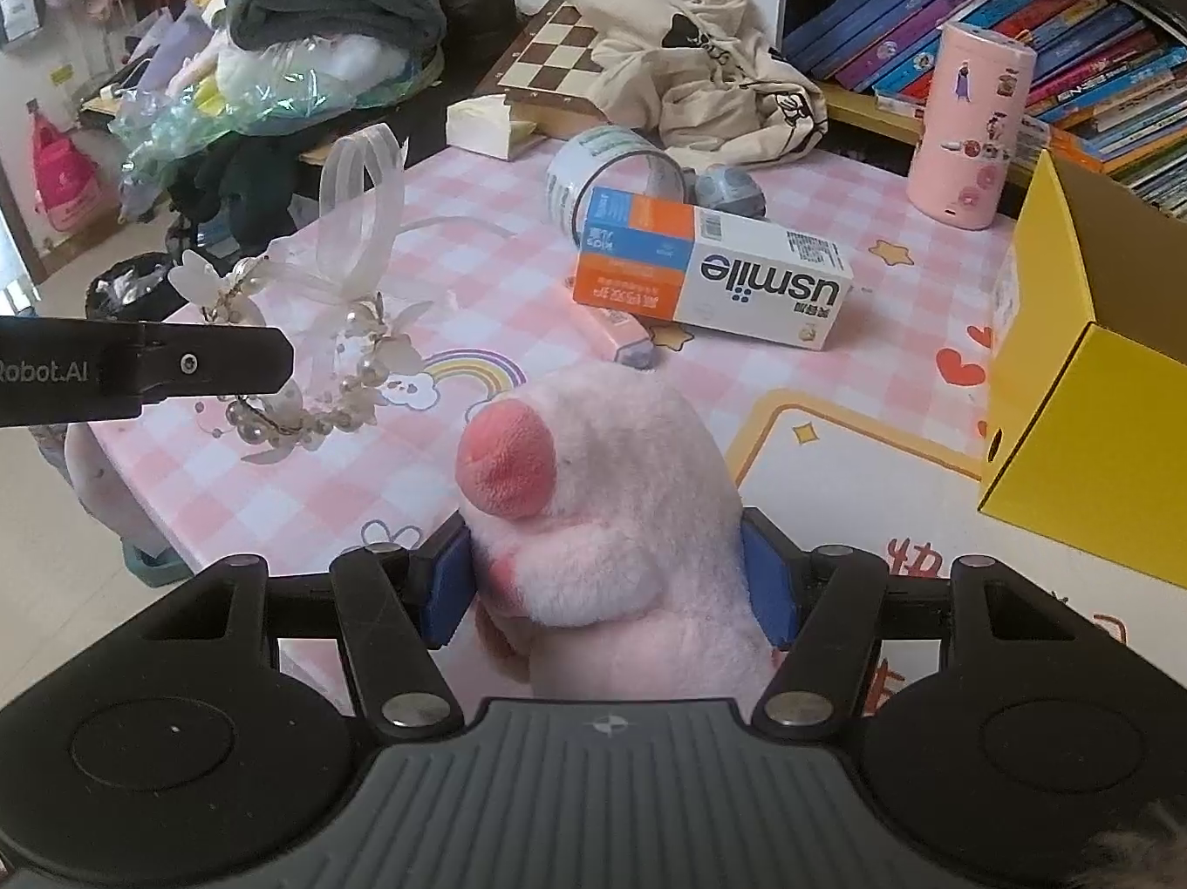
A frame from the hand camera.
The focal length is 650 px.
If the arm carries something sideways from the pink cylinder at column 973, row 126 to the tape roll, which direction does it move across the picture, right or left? left
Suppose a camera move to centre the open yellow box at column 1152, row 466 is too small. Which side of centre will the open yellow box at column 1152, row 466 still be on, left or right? right
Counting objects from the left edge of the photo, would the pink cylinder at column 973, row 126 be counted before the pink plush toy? no
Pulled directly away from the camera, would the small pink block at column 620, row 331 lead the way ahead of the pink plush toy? yes
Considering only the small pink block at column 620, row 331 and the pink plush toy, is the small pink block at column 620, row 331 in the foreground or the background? the background
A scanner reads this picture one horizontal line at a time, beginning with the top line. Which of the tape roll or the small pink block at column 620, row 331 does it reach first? the tape roll
